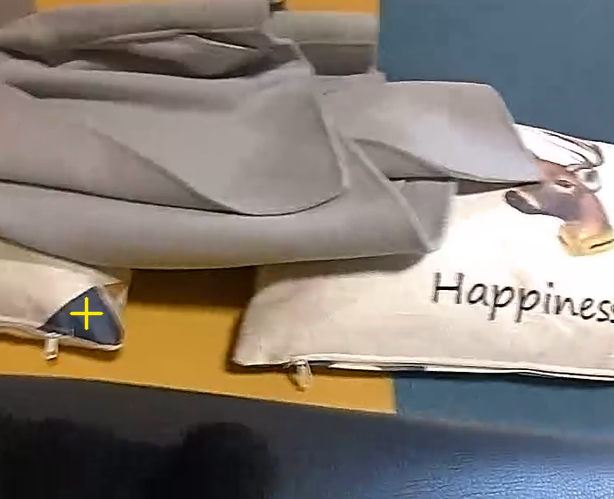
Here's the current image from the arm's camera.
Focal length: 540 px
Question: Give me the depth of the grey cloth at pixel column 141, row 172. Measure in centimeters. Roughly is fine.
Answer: approx. 37 centimetres

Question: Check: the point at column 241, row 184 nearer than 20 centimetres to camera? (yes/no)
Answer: no

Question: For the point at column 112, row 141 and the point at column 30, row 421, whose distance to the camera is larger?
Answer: the point at column 112, row 141

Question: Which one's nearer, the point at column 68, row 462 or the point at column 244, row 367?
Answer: the point at column 68, row 462

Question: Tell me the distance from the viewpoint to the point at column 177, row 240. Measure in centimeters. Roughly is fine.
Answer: approx. 36 centimetres

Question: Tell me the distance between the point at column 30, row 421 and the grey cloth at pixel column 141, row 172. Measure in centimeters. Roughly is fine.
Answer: approx. 26 centimetres

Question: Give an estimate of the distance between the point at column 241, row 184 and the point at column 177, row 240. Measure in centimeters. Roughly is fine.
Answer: approx. 6 centimetres

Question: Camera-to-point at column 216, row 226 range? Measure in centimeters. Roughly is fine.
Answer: approx. 35 centimetres

